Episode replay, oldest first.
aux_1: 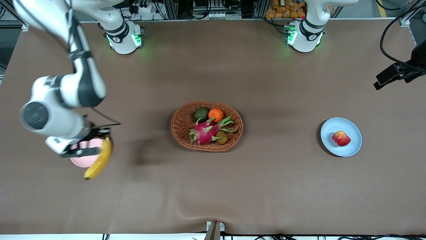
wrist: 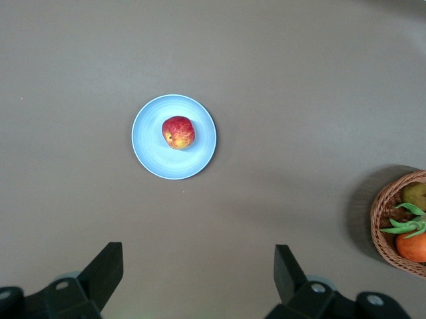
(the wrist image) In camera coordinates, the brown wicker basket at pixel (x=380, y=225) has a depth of 24in.
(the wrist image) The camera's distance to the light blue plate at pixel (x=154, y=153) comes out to 25in.
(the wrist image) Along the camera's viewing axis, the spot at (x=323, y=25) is 23in out.
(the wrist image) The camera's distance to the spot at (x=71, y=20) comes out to 24in.
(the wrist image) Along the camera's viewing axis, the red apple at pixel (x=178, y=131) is 22in out.
